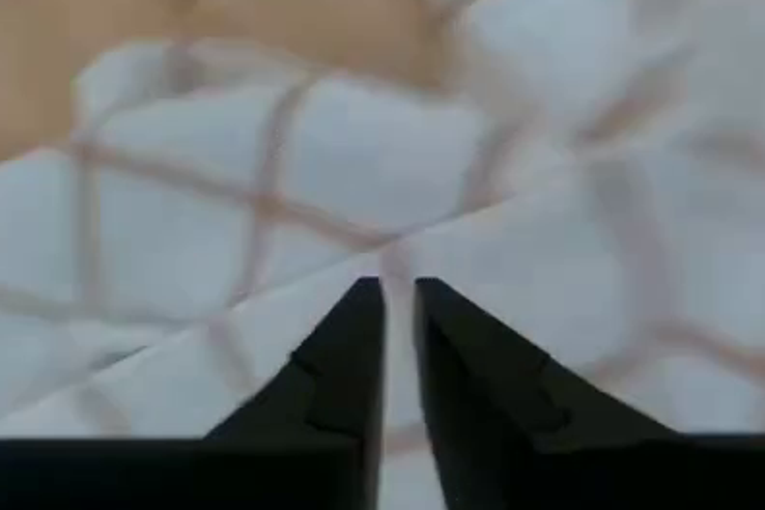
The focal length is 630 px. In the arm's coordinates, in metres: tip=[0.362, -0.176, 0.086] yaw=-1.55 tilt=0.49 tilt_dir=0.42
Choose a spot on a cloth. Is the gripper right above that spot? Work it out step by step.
Cloth: pixel (80, 296)
Where the gripper would land: (436, 284)
Gap right in the picture ≈ -0.116 m
Gap up in the picture ≈ -0.006 m
Picture right, in the arm's axes = (cos(yaw), sin(yaw)) = (cos(-1.55), sin(-1.55)) = (0.021, -1.000)
Picture up, in the arm's axes = (-sin(yaw), cos(yaw)) = (1.000, 0.021)
Move = gap right × picture right + gap up × picture up = -0.116 × (0.021, -1.000) + (-0.006) × (1.000, 0.021) = (-0.008, 0.116) m
Goal = tip + move = (0.362, -0.176) + (-0.008, 0.116) = (0.354, -0.060) m
Length of the move = √((-0.008)² + 0.116²) = 0.116 m
Lined up (within 0.02 m)? 0.116 ≥ 0.02, so no
